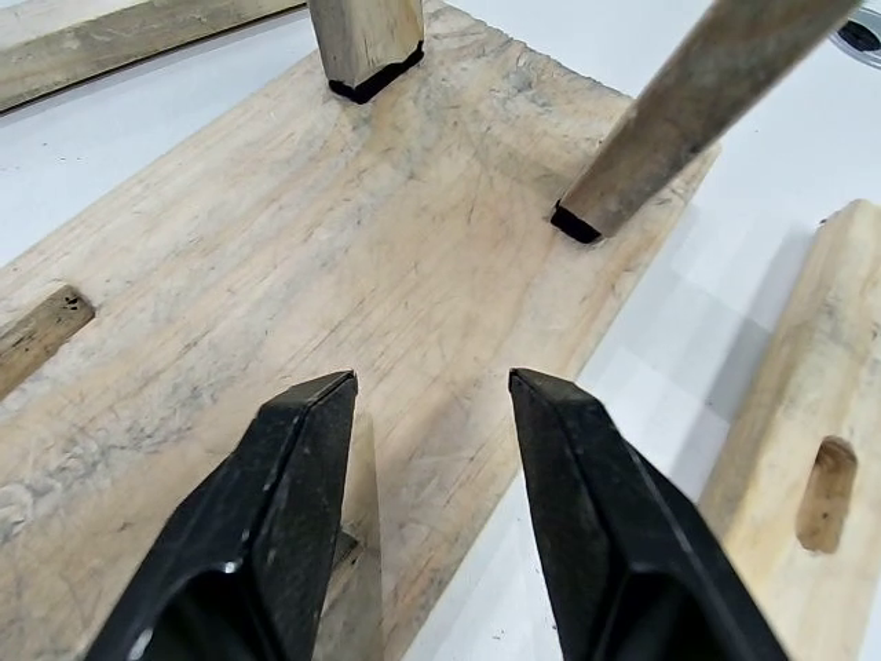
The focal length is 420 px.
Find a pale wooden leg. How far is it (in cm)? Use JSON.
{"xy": [745, 42], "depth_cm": 8.4}
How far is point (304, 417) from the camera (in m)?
0.071
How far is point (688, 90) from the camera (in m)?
0.097
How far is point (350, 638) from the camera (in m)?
0.093
